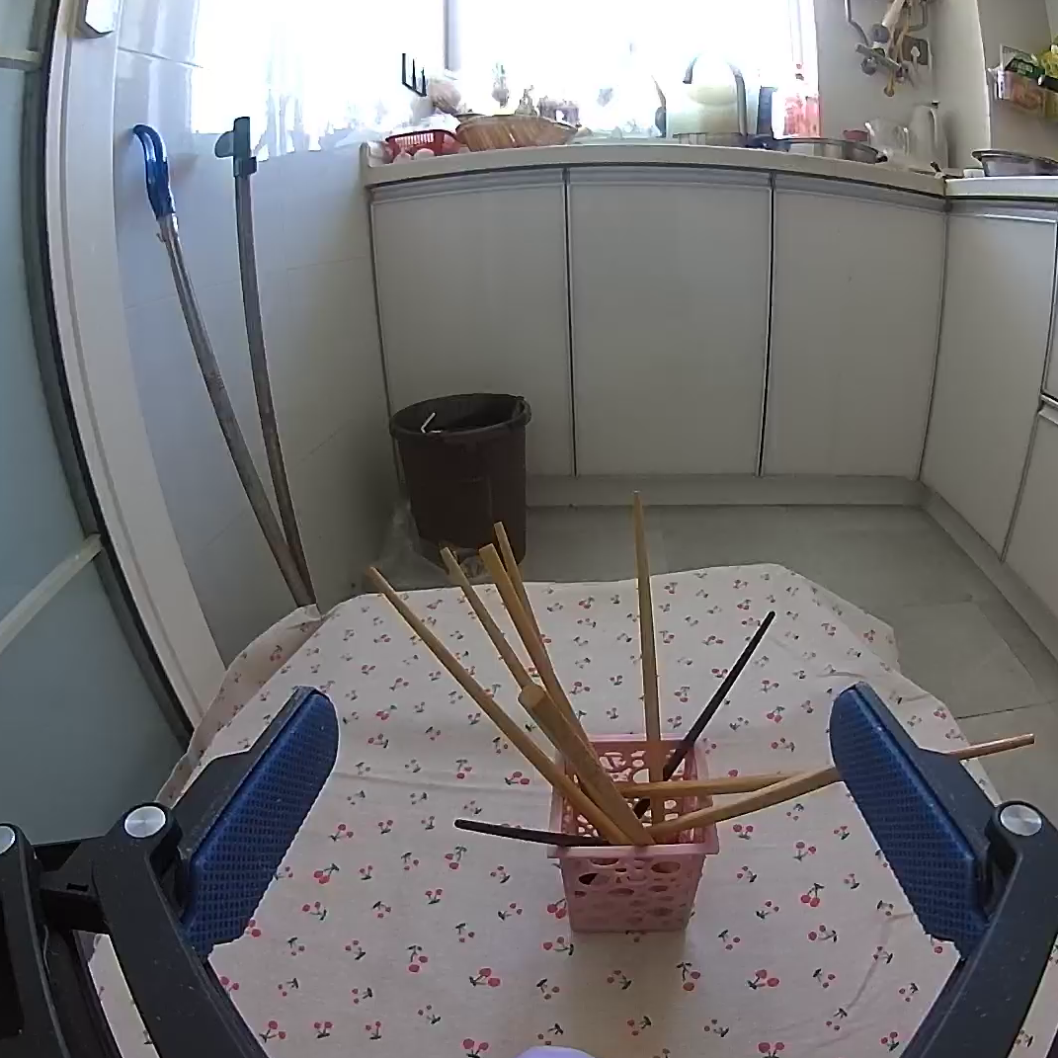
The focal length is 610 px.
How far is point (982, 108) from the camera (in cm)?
105.3
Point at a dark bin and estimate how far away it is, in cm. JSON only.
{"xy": [463, 447], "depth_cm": 98.0}
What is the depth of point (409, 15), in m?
1.083
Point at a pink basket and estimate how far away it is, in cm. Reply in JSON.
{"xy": [616, 889], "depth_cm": 26.1}
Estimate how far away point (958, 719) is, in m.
0.730
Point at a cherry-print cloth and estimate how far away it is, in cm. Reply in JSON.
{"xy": [402, 956], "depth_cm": 26.9}
